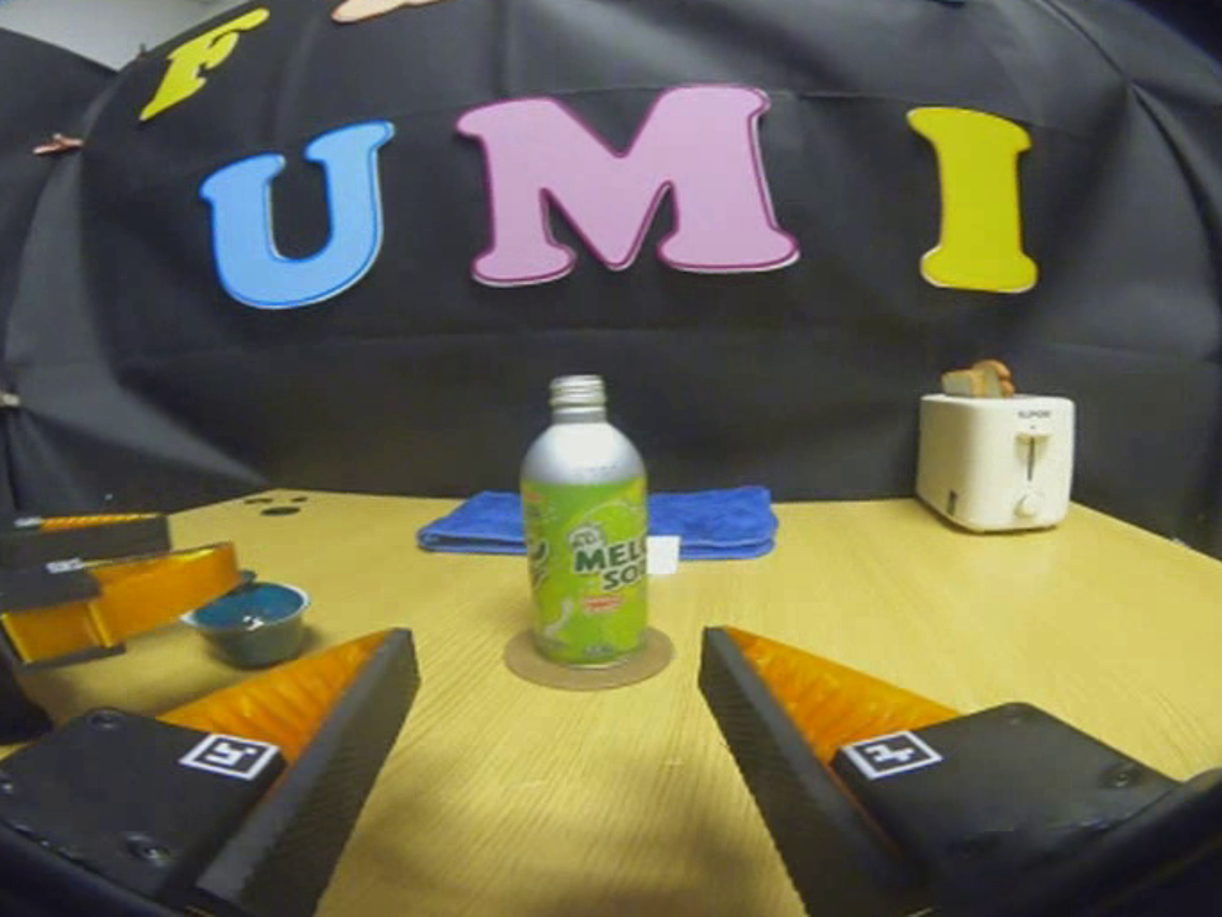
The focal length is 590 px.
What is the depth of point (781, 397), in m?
0.615
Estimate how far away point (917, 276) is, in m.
0.521
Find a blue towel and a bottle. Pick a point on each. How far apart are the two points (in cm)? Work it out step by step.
Blue towel: at (726, 526), depth ≈ 52.8 cm
Bottle: at (583, 463), depth ≈ 28.5 cm
Difference across the image ≈ 16.3 cm
Depth difference = 52.8 - 28.5 = 24.3 cm
Total distance = √(difference across the image² + depth difference²) = √(16.3² + 24.3²) = 29.3 cm
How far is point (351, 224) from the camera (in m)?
0.669
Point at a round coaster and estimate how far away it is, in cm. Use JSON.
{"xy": [567, 678], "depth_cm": 30.0}
